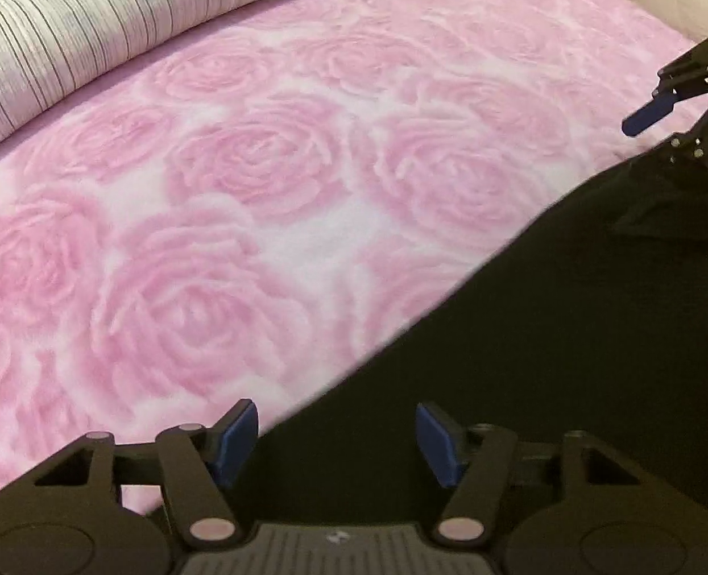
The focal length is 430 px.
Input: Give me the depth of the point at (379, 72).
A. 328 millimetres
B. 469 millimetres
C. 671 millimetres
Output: A. 328 millimetres
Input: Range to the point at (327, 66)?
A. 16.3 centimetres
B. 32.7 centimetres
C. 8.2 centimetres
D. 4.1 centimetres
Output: B. 32.7 centimetres
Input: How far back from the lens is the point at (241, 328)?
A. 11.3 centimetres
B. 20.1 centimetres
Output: B. 20.1 centimetres
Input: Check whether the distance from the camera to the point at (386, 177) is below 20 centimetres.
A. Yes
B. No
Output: B. No
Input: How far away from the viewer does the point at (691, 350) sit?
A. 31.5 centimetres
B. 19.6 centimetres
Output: B. 19.6 centimetres
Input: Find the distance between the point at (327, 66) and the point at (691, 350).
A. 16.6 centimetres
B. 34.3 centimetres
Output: B. 34.3 centimetres
